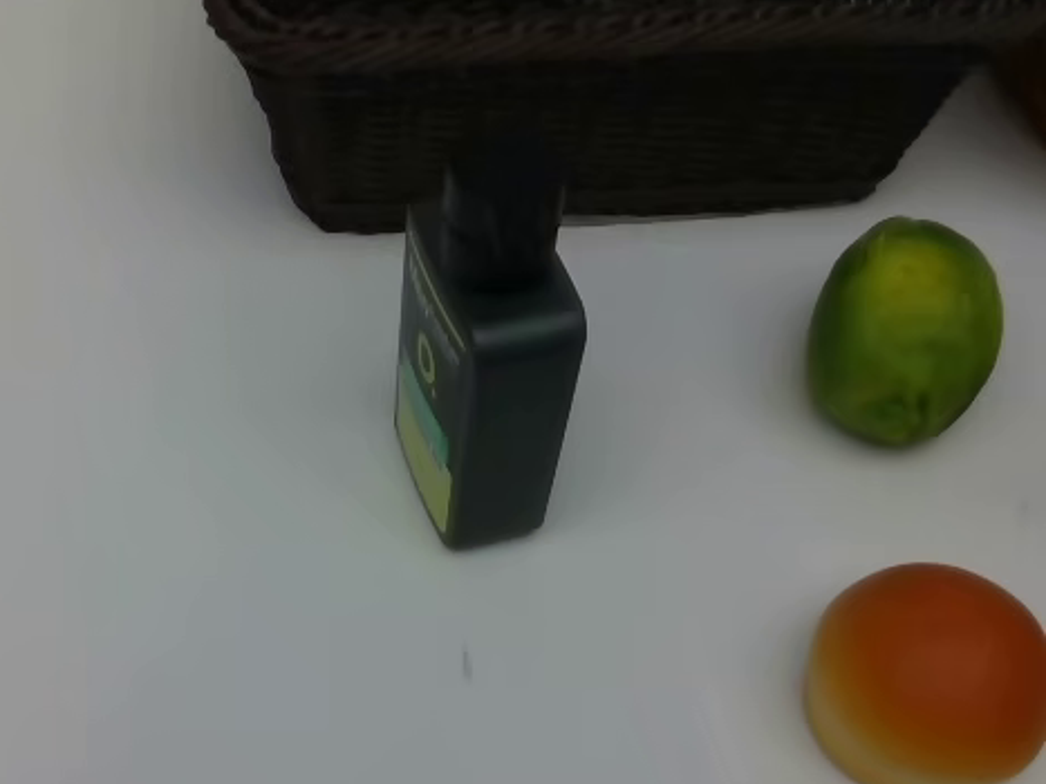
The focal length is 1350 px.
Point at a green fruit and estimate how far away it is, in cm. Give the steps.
Location: (903, 341)
Endpoints: (855, 432), (955, 232)
Apparent size = √((955 - 855)² + (432 - 232)²) = 224 px
Actual size ≈ 7.0 cm
Distance from the camera = focal length · actual size / apparent size = 1350 · 7.0 / 224 = 42.2 cm
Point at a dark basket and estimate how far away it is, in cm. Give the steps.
Location: (690, 92)
Endpoints: (260, 101), (941, 101)
Apparent size = 941 - 260 = 681 px
Actual size ≈ 23.9 cm
Distance from the camera = focal length · actual size / apparent size = 1350 · 23.9 / 681 = 47.4 cm
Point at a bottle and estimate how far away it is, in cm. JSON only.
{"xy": [491, 323], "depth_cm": 35.0}
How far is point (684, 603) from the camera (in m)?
0.426
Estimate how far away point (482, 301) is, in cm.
35.4
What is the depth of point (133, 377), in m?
0.479
